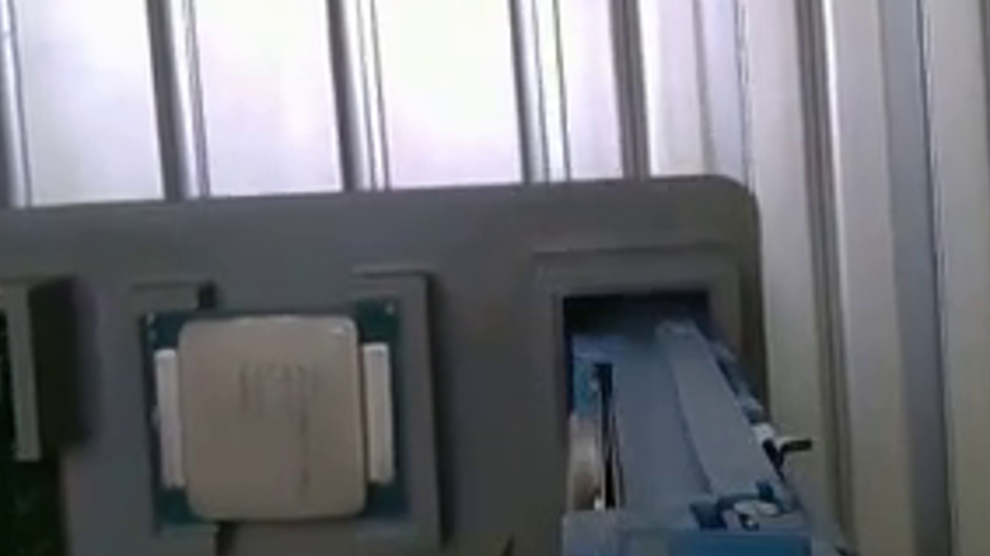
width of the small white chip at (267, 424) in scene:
4.1 centimeters
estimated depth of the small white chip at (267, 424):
28.1 centimeters
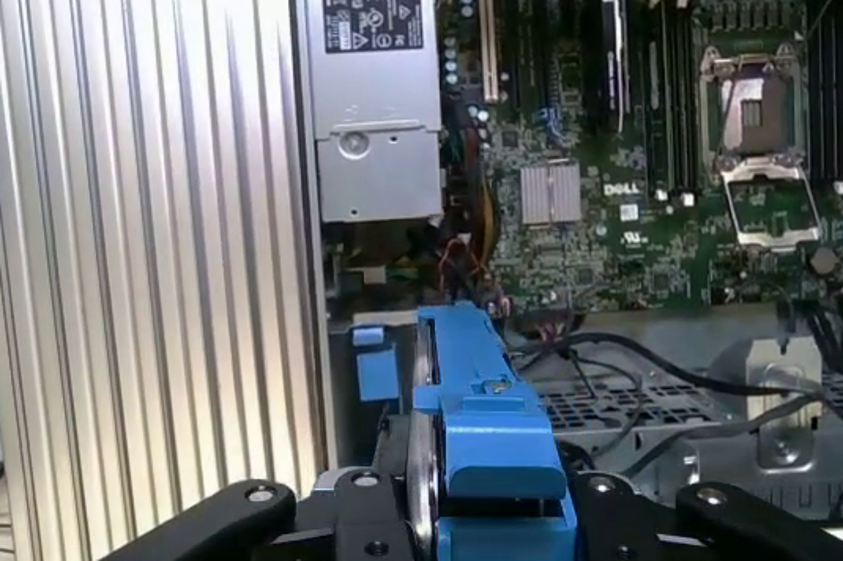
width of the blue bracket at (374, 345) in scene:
2.1 centimeters
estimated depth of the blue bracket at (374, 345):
33.7 centimeters
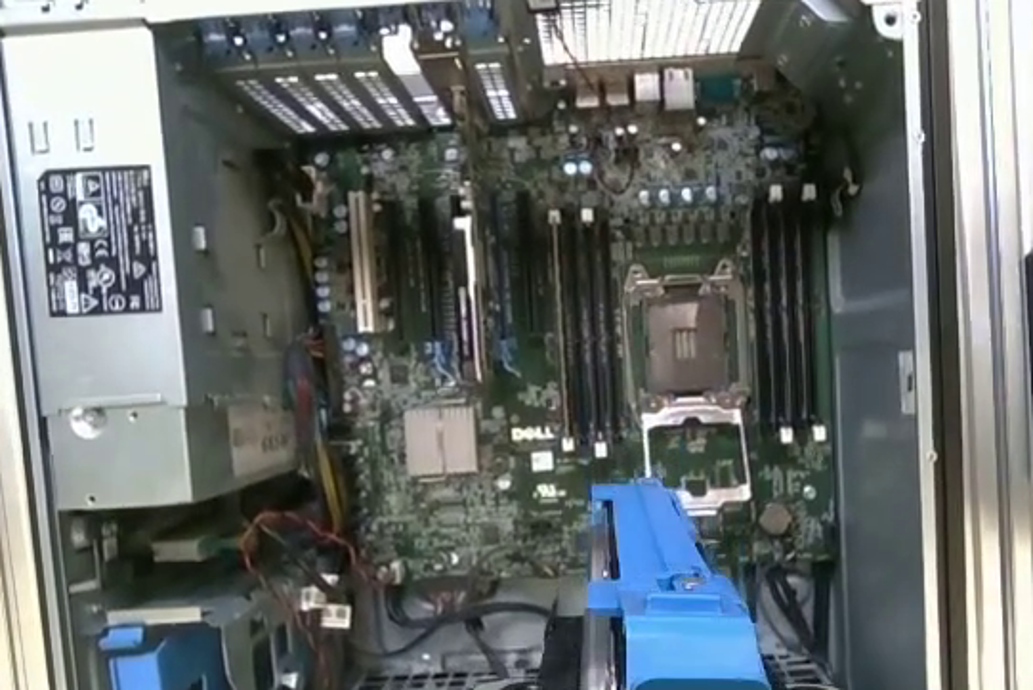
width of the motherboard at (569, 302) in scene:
31.4 centimeters
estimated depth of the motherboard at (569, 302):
47.0 centimeters
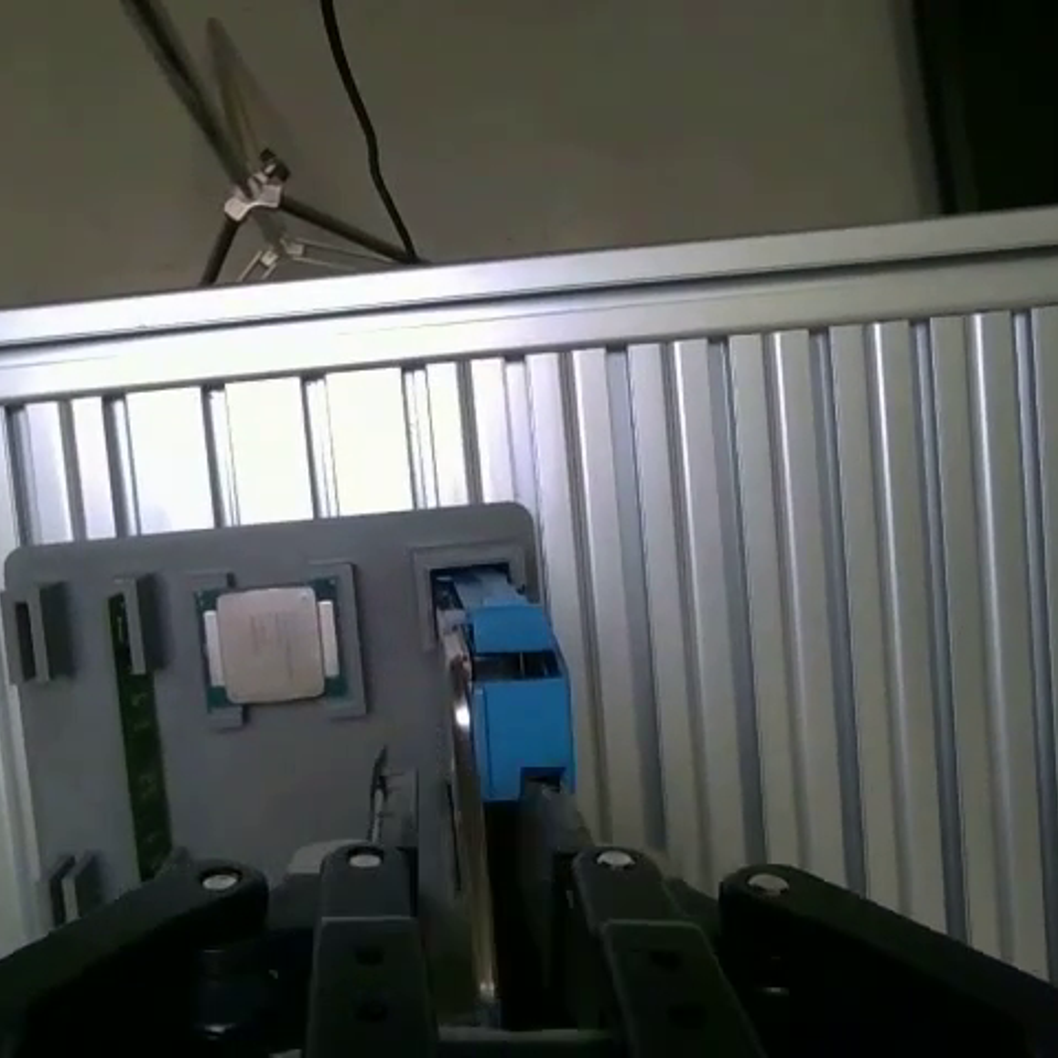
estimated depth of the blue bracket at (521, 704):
18.4 centimeters
